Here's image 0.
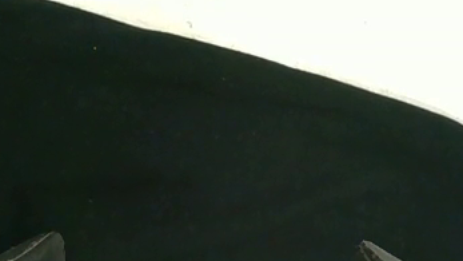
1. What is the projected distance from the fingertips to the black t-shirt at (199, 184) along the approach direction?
0.075 m
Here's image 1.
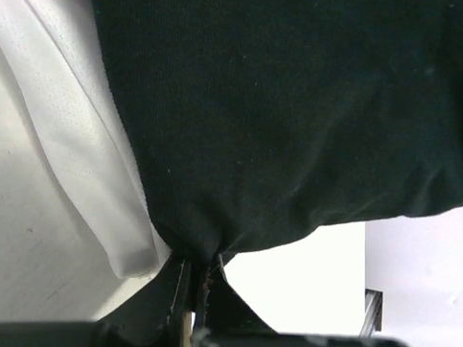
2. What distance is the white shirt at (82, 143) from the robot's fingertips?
0.061 m
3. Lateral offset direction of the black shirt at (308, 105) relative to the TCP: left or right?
right
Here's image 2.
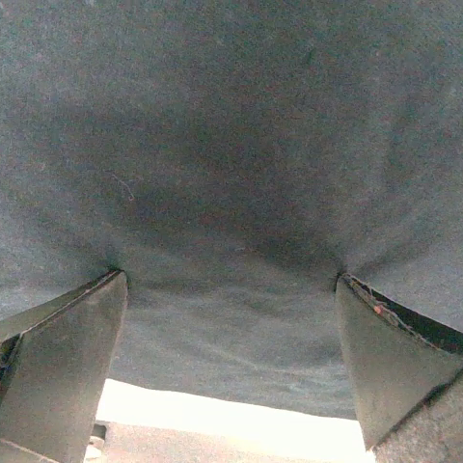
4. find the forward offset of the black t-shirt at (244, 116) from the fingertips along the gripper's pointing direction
0.005 m
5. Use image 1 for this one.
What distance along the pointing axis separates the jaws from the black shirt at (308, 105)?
0.050 m
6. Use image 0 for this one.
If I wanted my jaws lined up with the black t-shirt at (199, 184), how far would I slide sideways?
left 0.007 m
